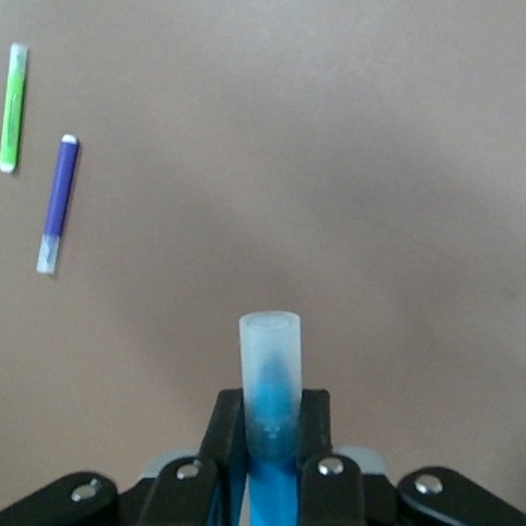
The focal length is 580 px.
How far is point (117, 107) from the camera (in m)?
0.54
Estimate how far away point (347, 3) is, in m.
0.46
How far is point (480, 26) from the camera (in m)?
0.41
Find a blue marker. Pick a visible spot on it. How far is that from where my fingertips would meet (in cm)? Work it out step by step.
Where the fingertips would meet: pixel (273, 421), depth ~ 16.4 cm
Blue marker: pixel (59, 200), depth ~ 54.9 cm
Ahead = object depth - fingertip depth = 54.9 - 16.4 = 38.5 cm
Right of the fingertips ~ -22.8 cm
Down from the fingertips ~ -6.8 cm
Total distance = sqrt(ahead**2 + right**2 + down**2) = sqrt(38.5**2 + (-22.8)**2 + (-6.8)**2) = 45.3 cm
